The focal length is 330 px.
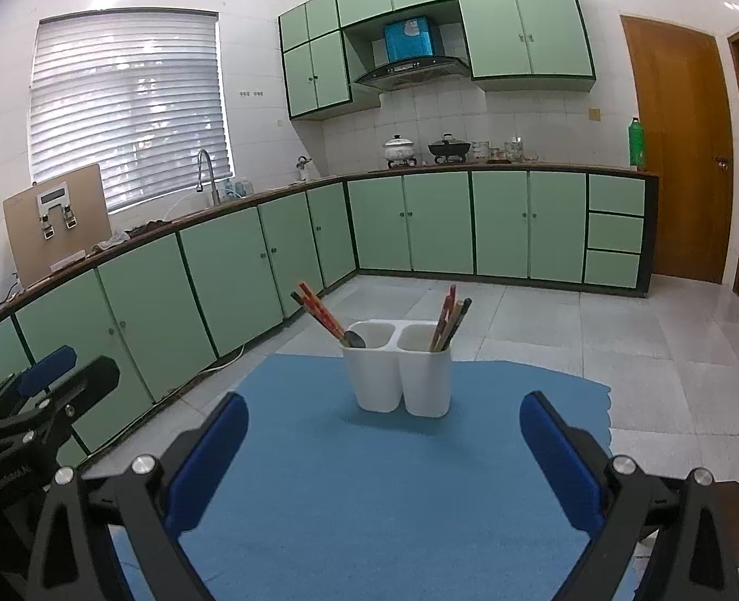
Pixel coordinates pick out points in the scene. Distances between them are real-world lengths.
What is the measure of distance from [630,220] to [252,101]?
2.745 m

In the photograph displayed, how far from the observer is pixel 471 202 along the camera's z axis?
6.416 feet

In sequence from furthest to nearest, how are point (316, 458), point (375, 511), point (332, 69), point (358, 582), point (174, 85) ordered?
1. point (332, 69)
2. point (174, 85)
3. point (316, 458)
4. point (375, 511)
5. point (358, 582)

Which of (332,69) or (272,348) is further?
(332,69)

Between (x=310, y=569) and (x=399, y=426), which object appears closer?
(x=310, y=569)

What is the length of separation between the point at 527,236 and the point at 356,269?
1.349 m

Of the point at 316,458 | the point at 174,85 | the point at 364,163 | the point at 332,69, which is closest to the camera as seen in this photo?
the point at 316,458

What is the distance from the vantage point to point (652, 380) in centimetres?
97.9

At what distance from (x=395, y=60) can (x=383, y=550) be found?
103.74 inches

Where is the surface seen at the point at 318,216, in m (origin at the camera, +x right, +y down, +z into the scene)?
(-0.346, -0.563, 2.174)

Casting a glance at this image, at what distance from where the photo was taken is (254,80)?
2095 mm

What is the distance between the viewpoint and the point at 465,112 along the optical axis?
2.164m

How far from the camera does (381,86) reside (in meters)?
2.195

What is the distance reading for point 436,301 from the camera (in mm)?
2004

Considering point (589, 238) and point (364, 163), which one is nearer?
point (589, 238)

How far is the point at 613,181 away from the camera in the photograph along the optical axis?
4.661ft

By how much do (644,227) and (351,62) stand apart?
2335 millimetres

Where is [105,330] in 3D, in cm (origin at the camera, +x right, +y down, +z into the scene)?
(-111.7, 11.9, 106.4)

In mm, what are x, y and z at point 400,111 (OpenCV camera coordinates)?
(241, -1562, 2418)

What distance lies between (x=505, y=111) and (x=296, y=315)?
2.085 m

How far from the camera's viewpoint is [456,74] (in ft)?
6.650

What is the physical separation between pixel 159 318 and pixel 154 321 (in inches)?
1.23

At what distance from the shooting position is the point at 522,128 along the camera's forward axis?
78.67 inches
